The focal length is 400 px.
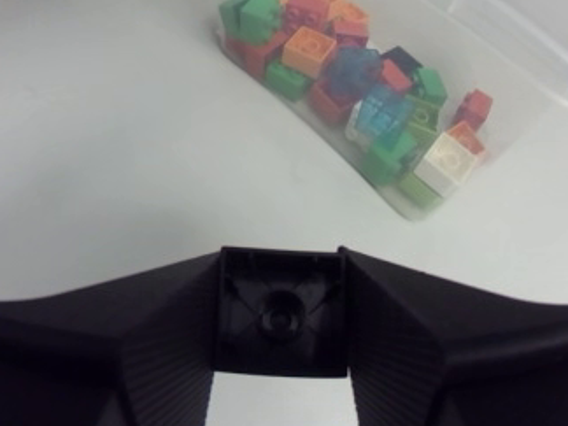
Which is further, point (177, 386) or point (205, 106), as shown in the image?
point (205, 106)

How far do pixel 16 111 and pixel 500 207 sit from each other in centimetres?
41.2

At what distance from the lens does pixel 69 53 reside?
0.313 m

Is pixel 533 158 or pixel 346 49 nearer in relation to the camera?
pixel 346 49

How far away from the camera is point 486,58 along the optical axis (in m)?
0.140

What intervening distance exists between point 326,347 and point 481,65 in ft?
0.423

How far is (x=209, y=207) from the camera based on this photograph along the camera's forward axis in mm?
263

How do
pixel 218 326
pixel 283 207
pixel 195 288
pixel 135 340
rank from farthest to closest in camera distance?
1. pixel 283 207
2. pixel 218 326
3. pixel 195 288
4. pixel 135 340

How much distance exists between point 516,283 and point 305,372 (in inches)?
9.32

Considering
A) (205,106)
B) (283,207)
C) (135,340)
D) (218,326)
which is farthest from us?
(205,106)

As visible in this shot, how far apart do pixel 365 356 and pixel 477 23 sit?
0.400ft

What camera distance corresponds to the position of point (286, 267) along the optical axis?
0.099 metres

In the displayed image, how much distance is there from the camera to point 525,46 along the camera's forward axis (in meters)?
0.115

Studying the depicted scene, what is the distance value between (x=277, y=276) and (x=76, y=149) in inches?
9.36

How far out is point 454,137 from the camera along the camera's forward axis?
0.624ft

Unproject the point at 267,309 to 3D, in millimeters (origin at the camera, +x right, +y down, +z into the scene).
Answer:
(-4, 24, 96)

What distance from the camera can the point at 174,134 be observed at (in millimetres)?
286

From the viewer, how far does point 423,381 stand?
4.8cm

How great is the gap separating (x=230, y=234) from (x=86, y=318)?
0.681 ft

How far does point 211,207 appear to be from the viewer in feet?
0.863

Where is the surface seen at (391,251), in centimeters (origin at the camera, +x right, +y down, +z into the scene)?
(7.3, 2.7, 26.4)

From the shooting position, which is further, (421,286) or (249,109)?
(249,109)

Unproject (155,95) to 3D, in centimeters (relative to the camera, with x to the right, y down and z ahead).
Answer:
(-10.5, -9.3, 30.1)
